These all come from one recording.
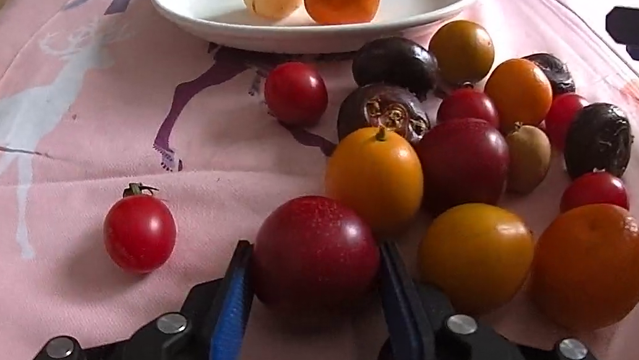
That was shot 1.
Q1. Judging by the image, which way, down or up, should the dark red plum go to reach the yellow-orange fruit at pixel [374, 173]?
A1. up

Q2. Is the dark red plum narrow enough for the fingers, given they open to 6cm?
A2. yes

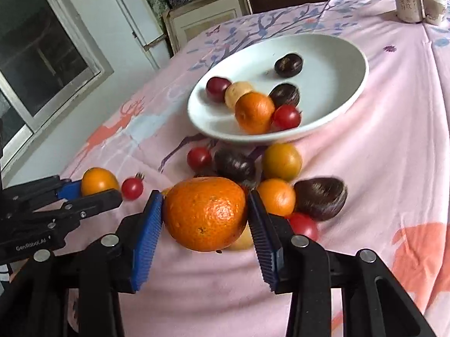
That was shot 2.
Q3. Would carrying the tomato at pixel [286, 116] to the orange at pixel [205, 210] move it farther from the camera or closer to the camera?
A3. closer

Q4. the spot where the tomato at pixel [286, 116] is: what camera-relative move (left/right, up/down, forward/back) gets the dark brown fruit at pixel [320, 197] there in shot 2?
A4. left: 0.5cm; up: 6.8cm; forward: 7.2cm

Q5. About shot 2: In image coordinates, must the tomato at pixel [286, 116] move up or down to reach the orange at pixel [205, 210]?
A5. down

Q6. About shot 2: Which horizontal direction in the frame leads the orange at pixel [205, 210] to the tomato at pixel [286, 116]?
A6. right

